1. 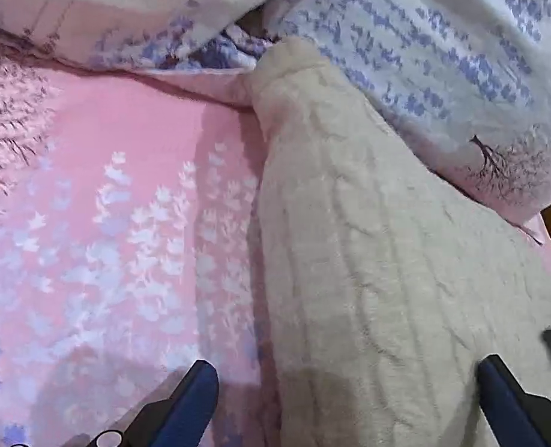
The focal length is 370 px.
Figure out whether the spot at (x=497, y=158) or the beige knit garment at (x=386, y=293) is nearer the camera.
the beige knit garment at (x=386, y=293)
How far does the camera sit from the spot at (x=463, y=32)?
17.8 cm
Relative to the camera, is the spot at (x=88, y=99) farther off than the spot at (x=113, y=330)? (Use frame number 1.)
yes
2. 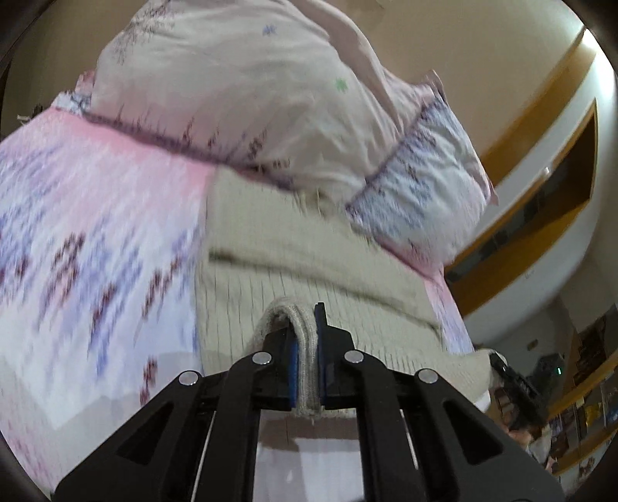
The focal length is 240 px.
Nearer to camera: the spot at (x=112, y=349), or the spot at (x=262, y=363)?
the spot at (x=262, y=363)
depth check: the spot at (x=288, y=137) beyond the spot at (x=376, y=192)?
no
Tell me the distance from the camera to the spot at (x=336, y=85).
27.5 cm
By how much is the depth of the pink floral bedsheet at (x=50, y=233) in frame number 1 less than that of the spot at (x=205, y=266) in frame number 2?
9.5 cm
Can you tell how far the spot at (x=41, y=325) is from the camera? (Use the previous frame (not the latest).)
9.1 cm
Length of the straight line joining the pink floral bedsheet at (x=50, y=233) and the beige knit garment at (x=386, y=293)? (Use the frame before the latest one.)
11.0 cm
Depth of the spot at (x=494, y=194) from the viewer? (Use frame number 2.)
57.5 cm
